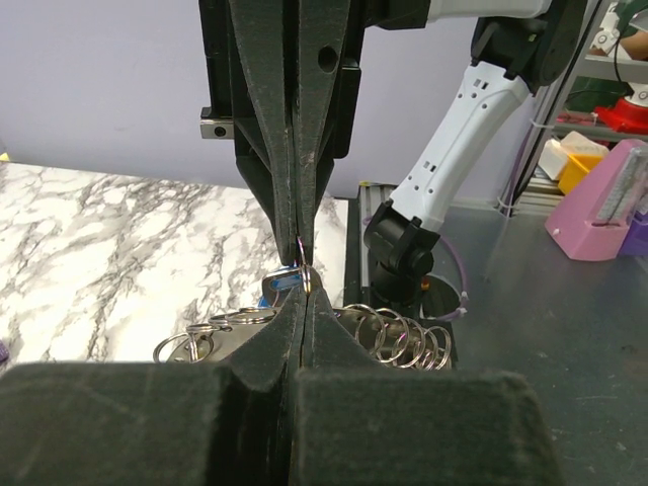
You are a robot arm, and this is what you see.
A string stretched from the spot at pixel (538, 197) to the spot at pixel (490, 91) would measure 521 mm.
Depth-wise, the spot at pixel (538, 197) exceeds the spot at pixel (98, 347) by 373 mm.
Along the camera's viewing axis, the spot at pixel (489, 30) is 405 mm out.
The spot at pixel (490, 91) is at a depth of 423 mm.
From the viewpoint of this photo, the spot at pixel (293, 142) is 155 mm away.
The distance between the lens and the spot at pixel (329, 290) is 595 mm.
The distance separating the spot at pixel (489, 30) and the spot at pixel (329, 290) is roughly 381 mm.
